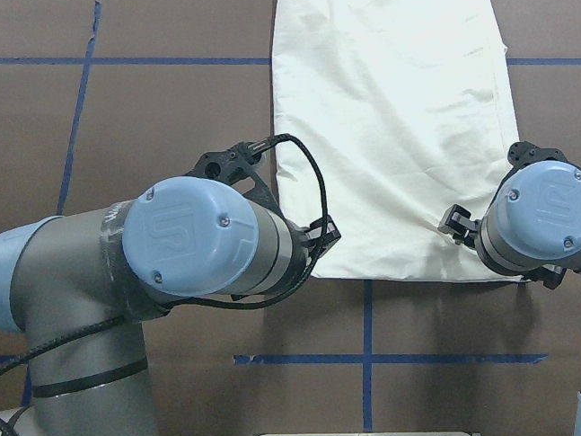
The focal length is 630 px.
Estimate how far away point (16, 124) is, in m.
0.86
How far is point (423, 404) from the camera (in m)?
0.74
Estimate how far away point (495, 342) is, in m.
0.77
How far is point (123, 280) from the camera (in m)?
0.42
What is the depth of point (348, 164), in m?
0.82
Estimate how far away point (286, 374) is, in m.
0.75
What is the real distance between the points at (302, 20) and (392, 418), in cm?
53.4
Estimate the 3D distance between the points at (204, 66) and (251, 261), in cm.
51.6
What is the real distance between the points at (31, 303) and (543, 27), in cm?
74.3
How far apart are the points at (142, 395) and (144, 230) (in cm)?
12.7
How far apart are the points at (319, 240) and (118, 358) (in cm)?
24.2
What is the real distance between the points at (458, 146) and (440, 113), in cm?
5.1
